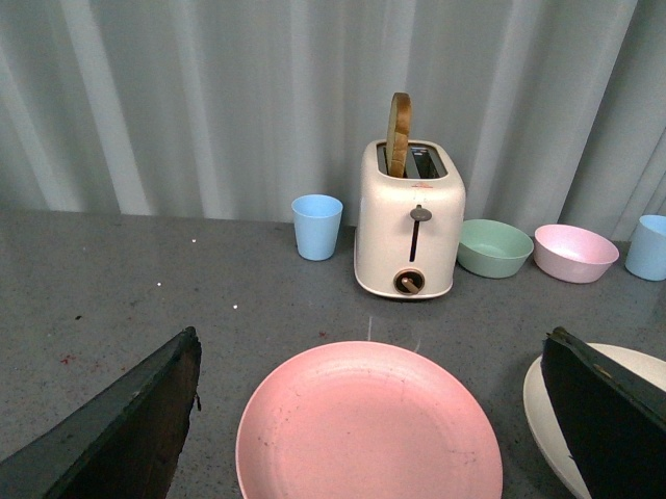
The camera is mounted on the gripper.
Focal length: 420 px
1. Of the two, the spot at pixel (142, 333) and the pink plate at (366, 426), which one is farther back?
The spot at pixel (142, 333)
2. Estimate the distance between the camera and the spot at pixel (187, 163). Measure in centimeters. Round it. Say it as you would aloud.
Seventy-three centimetres
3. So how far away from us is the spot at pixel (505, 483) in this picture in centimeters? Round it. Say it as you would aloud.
Thirty-seven centimetres
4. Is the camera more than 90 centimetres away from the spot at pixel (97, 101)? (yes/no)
No
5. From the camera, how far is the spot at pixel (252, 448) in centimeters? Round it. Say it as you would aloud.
Thirty-seven centimetres
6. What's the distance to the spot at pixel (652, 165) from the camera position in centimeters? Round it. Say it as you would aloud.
Sixty-six centimetres
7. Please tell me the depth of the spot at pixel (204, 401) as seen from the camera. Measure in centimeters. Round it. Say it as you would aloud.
Forty-three centimetres
